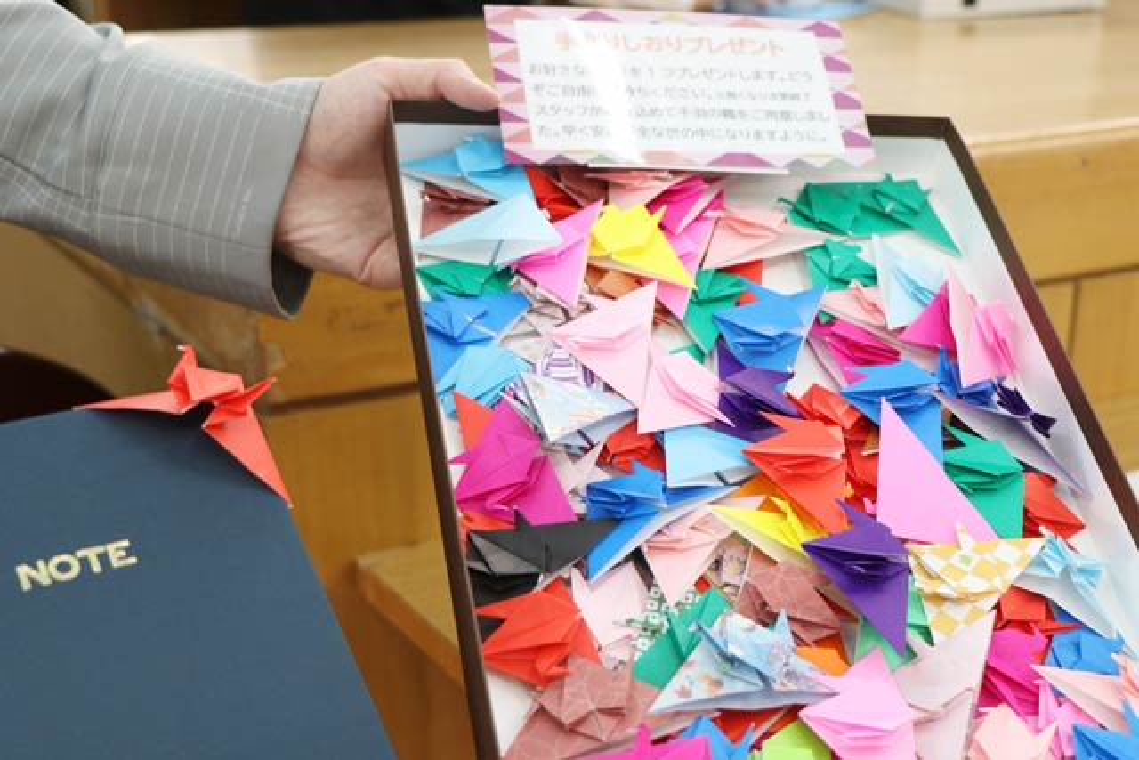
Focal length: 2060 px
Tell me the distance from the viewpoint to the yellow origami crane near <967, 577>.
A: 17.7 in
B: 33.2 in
B
